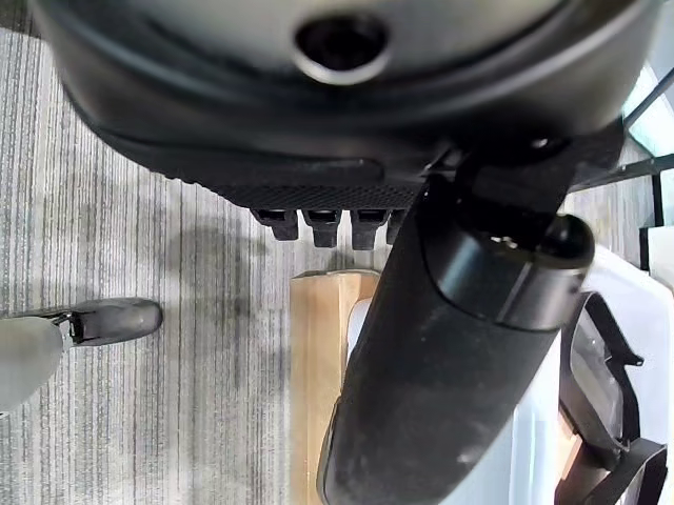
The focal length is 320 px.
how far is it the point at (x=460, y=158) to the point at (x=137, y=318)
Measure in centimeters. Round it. 57 centimeters
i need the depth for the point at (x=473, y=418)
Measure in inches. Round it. 3 inches
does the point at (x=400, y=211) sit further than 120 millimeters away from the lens yes
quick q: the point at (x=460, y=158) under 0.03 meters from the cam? no
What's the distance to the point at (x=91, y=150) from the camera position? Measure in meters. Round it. 0.50 meters
